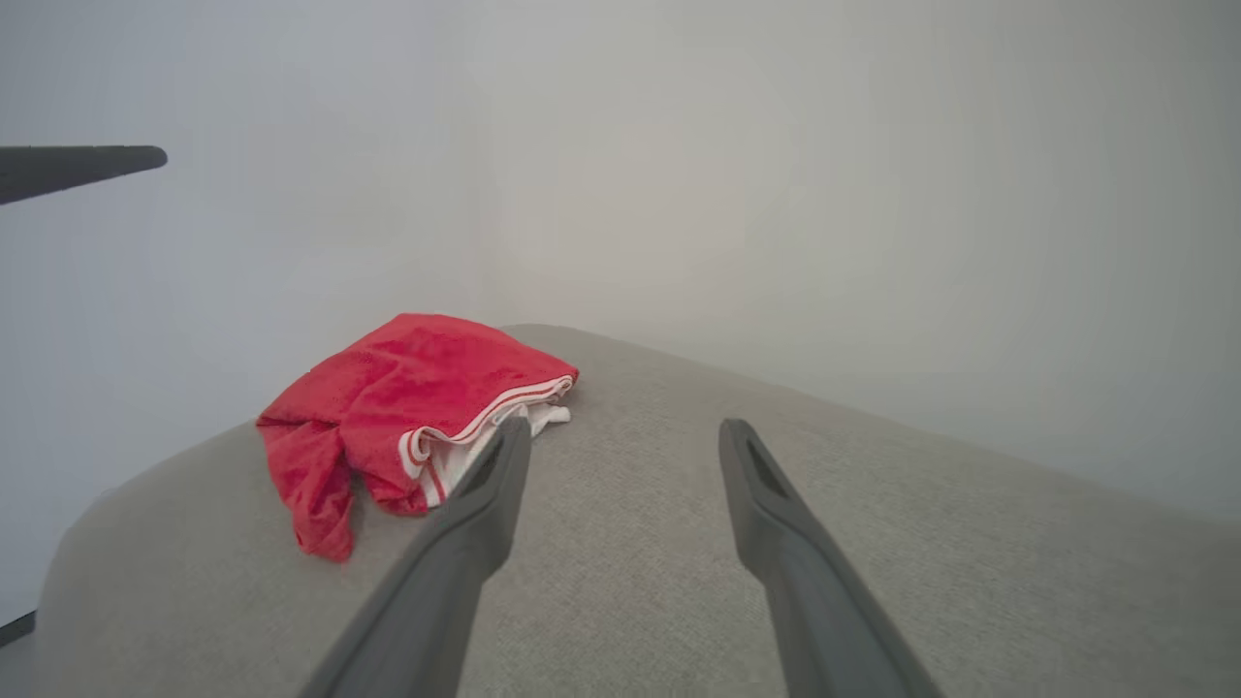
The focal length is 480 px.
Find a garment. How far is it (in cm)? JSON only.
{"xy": [390, 415], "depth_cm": 34.6}
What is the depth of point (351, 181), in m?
0.85
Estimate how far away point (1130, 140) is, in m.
0.35
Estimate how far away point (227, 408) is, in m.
0.80
